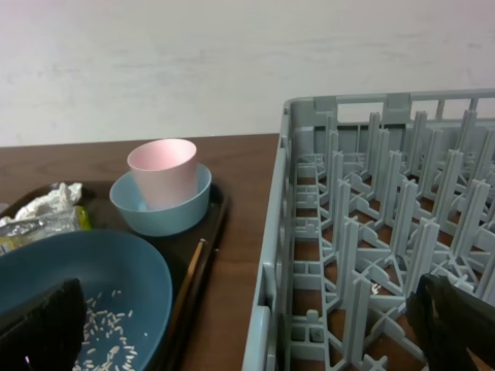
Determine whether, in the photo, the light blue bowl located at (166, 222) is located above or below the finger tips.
Above
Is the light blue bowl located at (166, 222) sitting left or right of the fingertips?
Left
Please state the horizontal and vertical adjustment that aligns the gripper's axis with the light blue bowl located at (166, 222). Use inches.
3.3 in left, then 4.6 in down
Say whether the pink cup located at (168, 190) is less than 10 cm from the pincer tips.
No
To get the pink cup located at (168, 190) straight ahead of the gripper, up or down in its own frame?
Down
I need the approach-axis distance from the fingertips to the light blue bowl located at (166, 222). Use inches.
9.4 in
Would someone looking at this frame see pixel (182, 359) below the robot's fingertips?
Yes
